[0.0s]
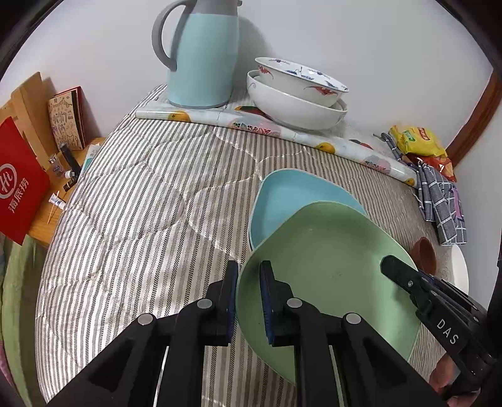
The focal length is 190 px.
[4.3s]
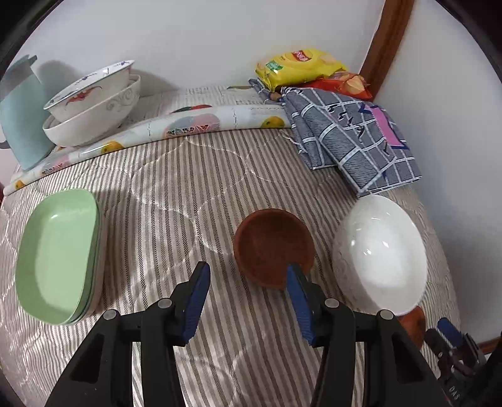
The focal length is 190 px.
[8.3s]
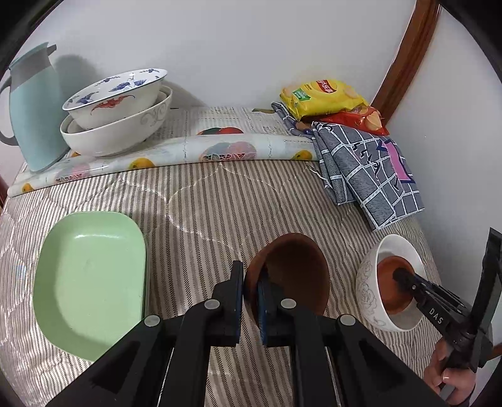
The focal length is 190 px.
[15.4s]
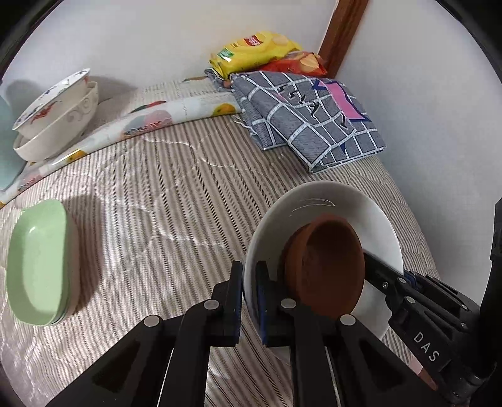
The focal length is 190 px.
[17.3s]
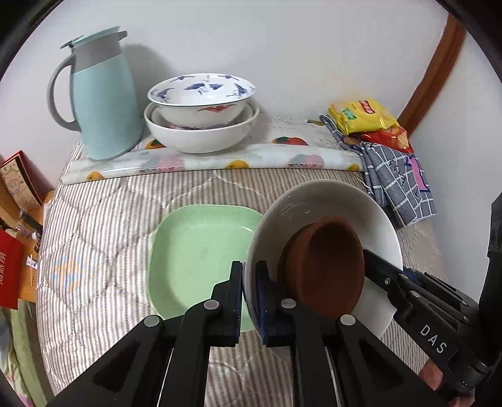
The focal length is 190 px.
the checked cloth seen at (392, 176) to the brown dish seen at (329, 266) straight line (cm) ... 31
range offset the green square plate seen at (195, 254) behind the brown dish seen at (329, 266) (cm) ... 10
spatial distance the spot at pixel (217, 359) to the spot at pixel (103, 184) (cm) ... 31
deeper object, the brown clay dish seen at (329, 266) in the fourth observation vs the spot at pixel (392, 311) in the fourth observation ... brown clay dish seen at (329, 266) in the fourth observation
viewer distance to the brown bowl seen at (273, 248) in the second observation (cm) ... 17
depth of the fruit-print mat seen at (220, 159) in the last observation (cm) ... 29
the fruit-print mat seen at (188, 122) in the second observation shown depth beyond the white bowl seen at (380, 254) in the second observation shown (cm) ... 5
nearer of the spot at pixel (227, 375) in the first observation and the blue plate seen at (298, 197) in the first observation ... spot at pixel (227, 375) in the first observation
